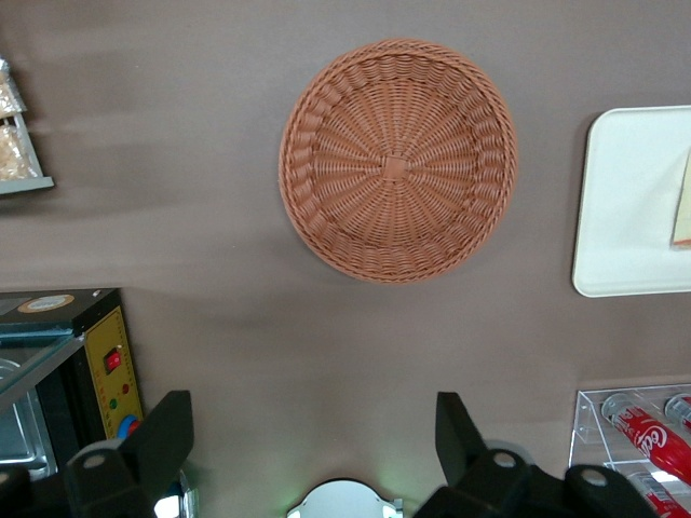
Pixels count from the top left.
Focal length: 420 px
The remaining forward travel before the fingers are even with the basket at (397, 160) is 42 cm.
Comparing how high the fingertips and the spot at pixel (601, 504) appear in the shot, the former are higher.
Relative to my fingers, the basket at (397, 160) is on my right.
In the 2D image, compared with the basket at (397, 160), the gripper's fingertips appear lower.
